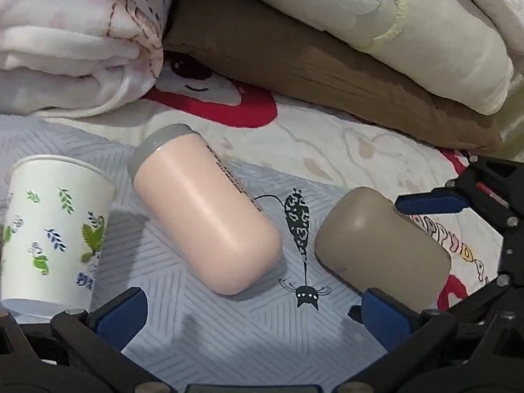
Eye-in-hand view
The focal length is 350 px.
Q: Does the pink cup at pixel 204,216 surpass 1 inch in width? Return a boolean.
A: true
Q: Longest side of the pink cup at pixel 204,216 — how long?
A: The overall length of the pink cup at pixel 204,216 works out to 4.8 inches.
Q: Which is closest to the camera between the pink cup at pixel 204,216 and the white leaf-print paper cup at pixel 56,230?
A: Of the pink cup at pixel 204,216 and the white leaf-print paper cup at pixel 56,230, nearest the camera position is the white leaf-print paper cup.
